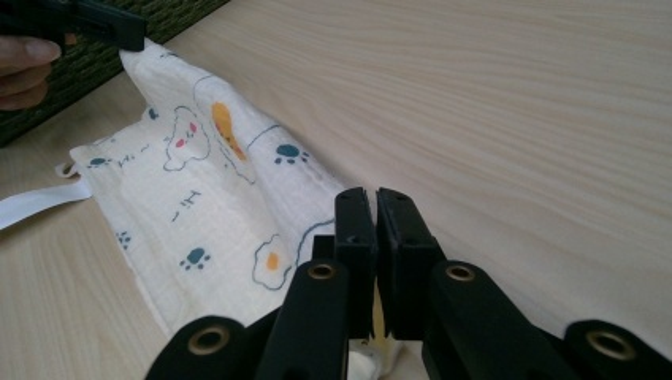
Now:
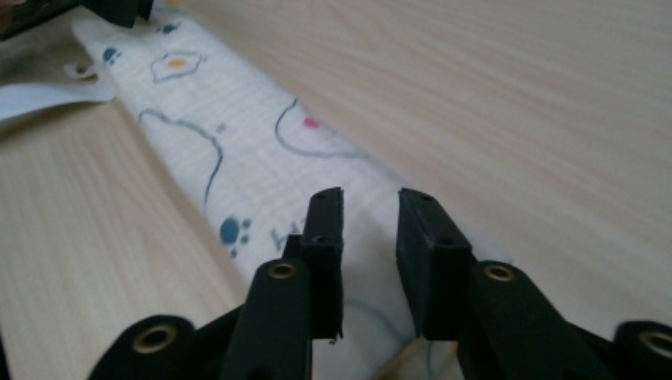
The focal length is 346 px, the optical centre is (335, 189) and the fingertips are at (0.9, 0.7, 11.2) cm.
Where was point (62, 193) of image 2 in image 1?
[38, 296]
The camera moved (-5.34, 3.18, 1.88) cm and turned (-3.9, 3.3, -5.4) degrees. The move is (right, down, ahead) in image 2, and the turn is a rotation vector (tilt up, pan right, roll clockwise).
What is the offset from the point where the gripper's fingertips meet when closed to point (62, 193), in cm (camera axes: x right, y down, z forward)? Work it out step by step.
In image 1: (38, 296)
Lens distortion: small
Corrected for the turn = (38, 296) rotated by (3.9, -3.3, 5.4) degrees = (-1, 246)
Parallax in x = -1 - 62 = -63 px
Pixels from centre = -1 - 335 = -336 px
Depth = (focal length × move right - pixels from centre × move ahead) / parallax = (346 × (-5.34) - (-336) × 1.88) / (-63) = (-1847.64 - (-631.68)) / (-63) = -1215.96 / (-63) = 19.3 cm
Right of the camera ≈ -15.4 cm
Down from the camera ≈ 0.2 cm
Offset = (right, down, depth) - fingertips = (-15.4, 0.2, 19.3) - (0.9, 0.7, 11.2) = (-16.3, -0.5, 8.1) cm
If I closed now, would that point be between the fingertips? no
